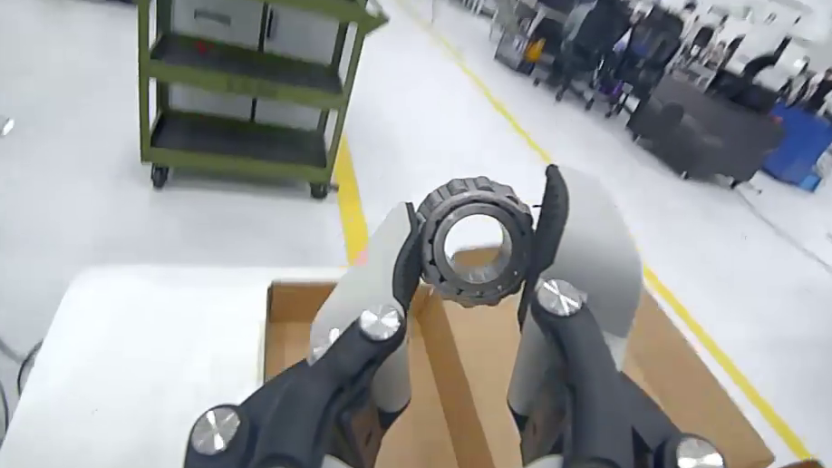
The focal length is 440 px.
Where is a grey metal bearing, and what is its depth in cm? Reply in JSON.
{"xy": [488, 283], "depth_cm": 12.7}
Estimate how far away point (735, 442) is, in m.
0.421
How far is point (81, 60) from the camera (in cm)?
205.7
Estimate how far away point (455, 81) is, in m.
3.640
